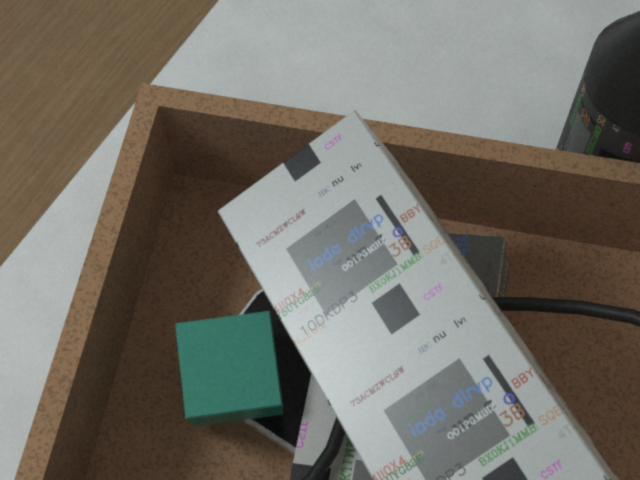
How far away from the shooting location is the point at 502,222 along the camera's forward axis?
0.626m

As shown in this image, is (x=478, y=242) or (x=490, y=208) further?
(x=490, y=208)

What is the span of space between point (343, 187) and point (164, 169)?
0.168 m

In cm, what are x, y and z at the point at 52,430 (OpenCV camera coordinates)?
(-12.3, 8.8, 50.6)

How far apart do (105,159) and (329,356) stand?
252mm

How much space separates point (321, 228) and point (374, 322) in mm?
51

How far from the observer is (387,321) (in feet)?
1.519

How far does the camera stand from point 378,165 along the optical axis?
486 mm

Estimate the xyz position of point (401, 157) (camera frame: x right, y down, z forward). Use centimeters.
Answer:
(4.3, -4.4, 58.5)

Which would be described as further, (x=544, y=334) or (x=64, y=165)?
(x=64, y=165)

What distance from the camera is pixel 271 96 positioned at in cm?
67.9

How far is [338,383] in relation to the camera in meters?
0.463

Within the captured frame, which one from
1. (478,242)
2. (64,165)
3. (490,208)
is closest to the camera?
(478,242)

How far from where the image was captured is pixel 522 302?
1.744ft

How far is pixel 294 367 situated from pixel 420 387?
148mm

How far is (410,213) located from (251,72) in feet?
0.808

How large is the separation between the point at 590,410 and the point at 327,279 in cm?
19.0

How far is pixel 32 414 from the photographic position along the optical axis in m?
0.587

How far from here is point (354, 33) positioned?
70.0cm

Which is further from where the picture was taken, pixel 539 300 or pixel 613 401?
pixel 613 401

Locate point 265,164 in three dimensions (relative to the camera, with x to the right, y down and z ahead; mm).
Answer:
(-31, -43, 620)

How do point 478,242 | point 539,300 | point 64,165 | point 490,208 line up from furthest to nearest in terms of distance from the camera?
point 64,165 → point 490,208 → point 478,242 → point 539,300

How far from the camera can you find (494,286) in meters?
0.555
